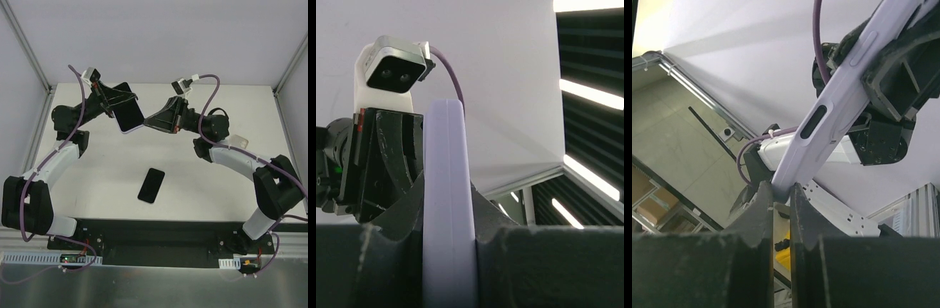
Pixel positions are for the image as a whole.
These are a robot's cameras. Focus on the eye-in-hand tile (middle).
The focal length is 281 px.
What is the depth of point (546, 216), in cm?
377.1
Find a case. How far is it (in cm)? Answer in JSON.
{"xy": [447, 202], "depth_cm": 7.9}
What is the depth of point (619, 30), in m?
1.753
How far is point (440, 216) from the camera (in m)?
0.075
